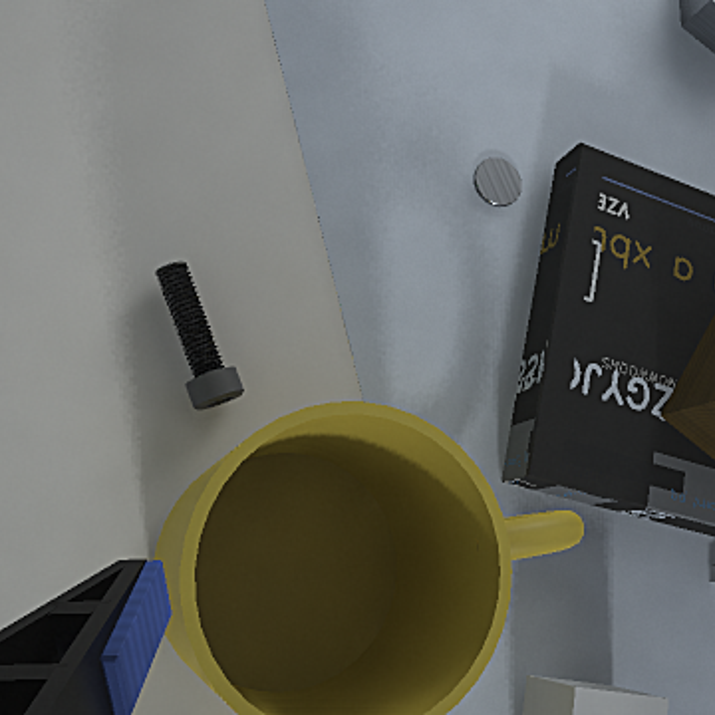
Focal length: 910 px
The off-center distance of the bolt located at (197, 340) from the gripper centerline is 0.074 m to the left.
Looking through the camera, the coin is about 0.329 m away.
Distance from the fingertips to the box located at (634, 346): 0.203 m.
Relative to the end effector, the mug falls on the left.
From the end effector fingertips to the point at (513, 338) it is 0.201 m.
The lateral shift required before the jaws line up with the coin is 0.018 m to the right.
